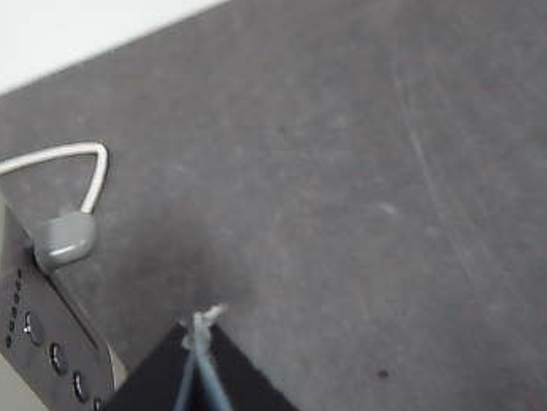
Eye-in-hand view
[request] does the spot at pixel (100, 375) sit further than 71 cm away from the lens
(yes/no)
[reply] no
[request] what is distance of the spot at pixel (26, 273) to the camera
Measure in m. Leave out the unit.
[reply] 0.296
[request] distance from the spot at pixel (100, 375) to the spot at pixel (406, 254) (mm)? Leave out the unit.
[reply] 190
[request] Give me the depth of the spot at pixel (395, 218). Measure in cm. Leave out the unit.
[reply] 45.1
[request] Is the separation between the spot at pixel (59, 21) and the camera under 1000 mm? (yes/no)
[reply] yes
